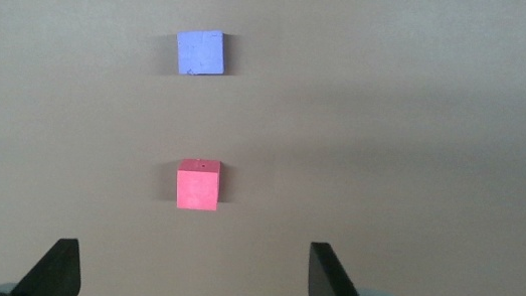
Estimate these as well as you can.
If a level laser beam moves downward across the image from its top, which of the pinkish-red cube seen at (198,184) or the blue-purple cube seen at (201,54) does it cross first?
the blue-purple cube
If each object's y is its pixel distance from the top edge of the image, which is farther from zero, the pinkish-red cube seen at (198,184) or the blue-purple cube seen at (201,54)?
the pinkish-red cube
